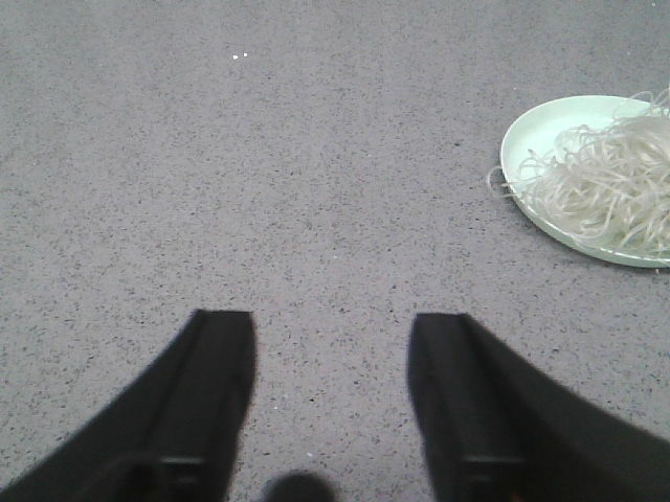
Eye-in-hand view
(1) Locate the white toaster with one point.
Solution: I can't find the white toaster in this picture.
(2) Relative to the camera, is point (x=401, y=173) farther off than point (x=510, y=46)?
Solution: No.
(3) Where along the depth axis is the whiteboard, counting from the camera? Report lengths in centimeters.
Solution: This image doesn't seem to have a whiteboard in it.
